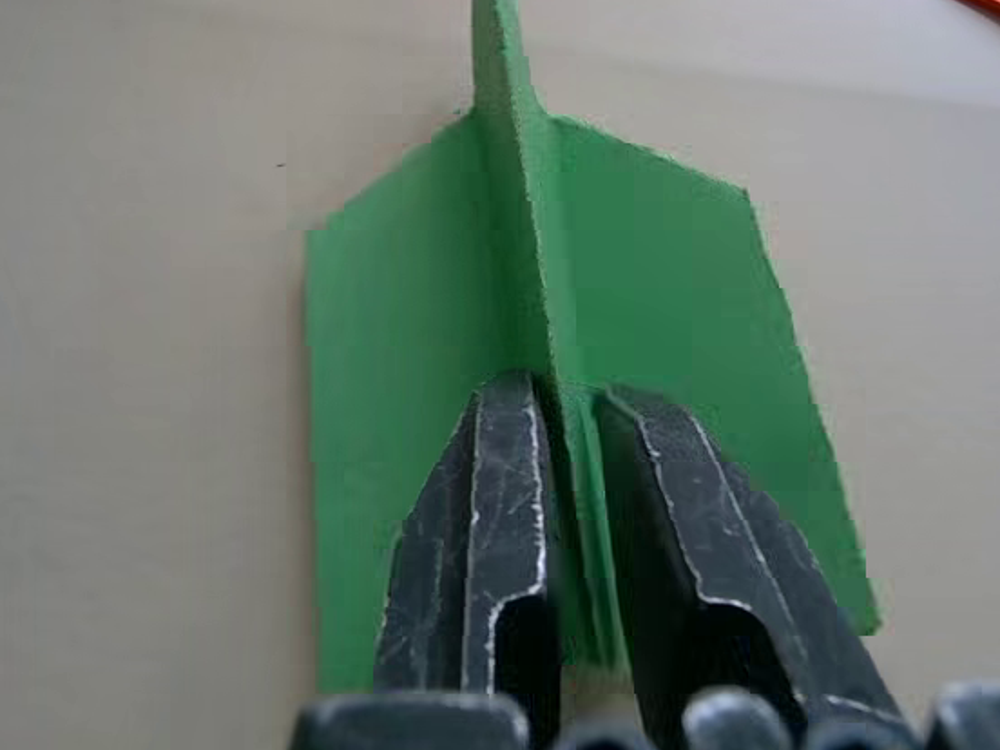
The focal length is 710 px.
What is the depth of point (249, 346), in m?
0.127
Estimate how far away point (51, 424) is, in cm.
11.3
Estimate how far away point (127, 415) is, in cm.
11.6
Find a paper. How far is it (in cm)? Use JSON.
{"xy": [537, 243], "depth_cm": 9.5}
